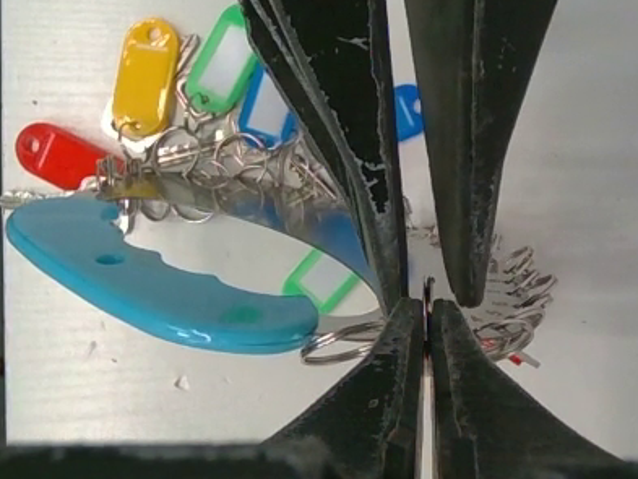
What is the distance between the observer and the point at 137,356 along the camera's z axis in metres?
0.30

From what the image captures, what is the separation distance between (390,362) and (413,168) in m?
0.19

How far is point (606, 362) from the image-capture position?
289 mm

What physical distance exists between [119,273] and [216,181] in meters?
0.12

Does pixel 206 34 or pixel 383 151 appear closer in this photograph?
pixel 383 151

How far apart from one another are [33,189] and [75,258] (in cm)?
13.6

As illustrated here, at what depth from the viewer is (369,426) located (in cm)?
8.2

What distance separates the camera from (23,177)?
0.31 meters

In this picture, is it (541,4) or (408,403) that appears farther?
(541,4)

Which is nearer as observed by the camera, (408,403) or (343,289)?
(408,403)

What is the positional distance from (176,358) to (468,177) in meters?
0.20

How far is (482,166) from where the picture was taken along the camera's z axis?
131 mm

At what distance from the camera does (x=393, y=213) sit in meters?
0.14

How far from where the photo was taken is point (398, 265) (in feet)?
0.47

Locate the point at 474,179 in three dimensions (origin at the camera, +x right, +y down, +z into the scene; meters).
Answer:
(0.030, -0.012, 0.132)

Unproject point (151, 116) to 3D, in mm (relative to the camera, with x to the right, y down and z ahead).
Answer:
(-67, -51, 301)

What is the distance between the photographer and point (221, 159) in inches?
11.77
